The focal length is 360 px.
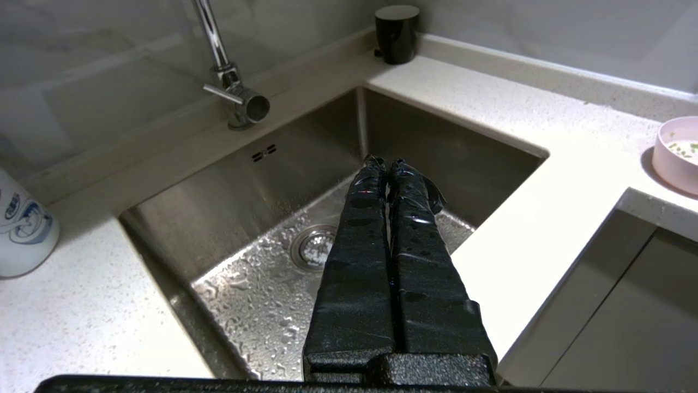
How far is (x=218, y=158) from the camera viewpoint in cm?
59.1

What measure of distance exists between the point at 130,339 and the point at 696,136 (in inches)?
28.58

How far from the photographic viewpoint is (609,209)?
0.416m

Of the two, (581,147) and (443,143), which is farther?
(443,143)

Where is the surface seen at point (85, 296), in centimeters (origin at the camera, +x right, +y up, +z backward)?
(-30.9, -11.1, -41.6)

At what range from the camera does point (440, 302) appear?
8.0cm

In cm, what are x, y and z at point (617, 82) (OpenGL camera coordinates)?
(41.9, 18.6, -54.6)

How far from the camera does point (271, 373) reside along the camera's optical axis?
533mm

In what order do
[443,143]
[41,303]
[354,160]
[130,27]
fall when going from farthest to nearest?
[354,160] → [443,143] → [130,27] → [41,303]

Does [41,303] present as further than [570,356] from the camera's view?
No

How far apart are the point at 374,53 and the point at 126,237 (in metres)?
0.619

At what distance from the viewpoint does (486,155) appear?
591 mm

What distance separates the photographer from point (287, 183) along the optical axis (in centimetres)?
71.1

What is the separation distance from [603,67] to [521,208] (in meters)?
0.321

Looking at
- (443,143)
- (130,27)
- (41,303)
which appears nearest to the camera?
(41,303)

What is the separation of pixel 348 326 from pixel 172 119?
25.16 inches

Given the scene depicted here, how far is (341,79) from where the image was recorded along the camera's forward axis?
29.10 inches

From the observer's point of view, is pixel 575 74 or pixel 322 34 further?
pixel 322 34

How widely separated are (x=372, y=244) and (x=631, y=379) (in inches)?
30.74

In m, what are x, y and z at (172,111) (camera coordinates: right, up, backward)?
(-0.303, 0.157, -0.611)

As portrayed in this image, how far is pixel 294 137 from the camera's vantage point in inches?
26.62

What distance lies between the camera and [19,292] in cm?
42.7

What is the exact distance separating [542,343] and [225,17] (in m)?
0.888
